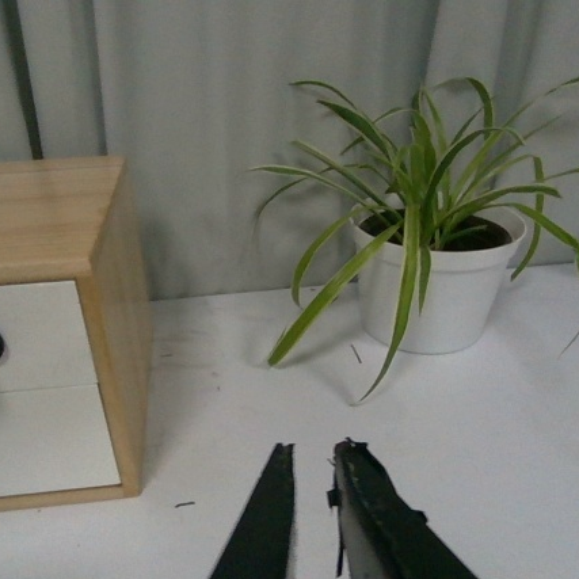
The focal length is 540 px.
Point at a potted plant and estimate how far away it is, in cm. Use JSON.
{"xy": [433, 210], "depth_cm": 56.2}
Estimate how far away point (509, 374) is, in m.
0.562
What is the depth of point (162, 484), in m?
0.450
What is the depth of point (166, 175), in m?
0.618
